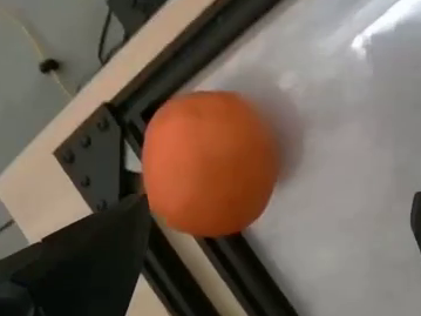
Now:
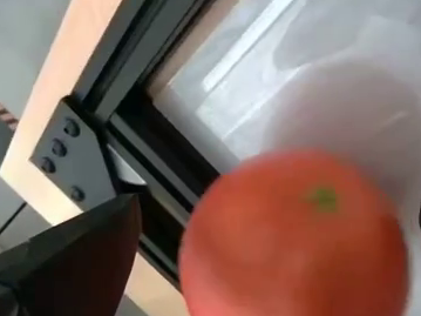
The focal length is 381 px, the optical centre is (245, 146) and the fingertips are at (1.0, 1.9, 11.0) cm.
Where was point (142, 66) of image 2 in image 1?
[170, 83]
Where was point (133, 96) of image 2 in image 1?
[155, 103]
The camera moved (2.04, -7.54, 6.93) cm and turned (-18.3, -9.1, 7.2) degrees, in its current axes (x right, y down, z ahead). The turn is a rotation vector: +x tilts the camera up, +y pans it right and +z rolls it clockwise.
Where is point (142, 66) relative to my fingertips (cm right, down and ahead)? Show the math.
Same point in image 1: (170, 83)
Lens distortion: small
Corrected for the turn = (170, 83) rotated by (18.3, 9.1, -7.2) degrees = (211, -43)
Disparity in y = -43 − 66 = -109 px
Pixels from centre = -43 − 146 = -189 px
Depth = (focal length × move down − pixels from centre × move ahead) ÷ disparity = (381 × (-7.54) − (-189) × 6.93) ÷ (-109) = (-2872.74 − (-1309.77)) ÷ (-109) = -1562.97 ÷ (-109) = 14.3 cm
Right of the camera = (x − centre x) × depth ÷ focal length = (142 − 245) × 14.3 ÷ 381 = -3.9 cm
Down from the camera = (y − centre y) × depth ÷ focal length = (66 − 146) × 14.3 ÷ 381 = -3.0 cm
From the fingertips = (right, down, depth) − fingertips = (-3.9, -3.0, 14.3) − (1.0, 1.9, 11.0) = (-4.9, -4.9, 3.3) cm
Would closing now pinch that exact spot? no
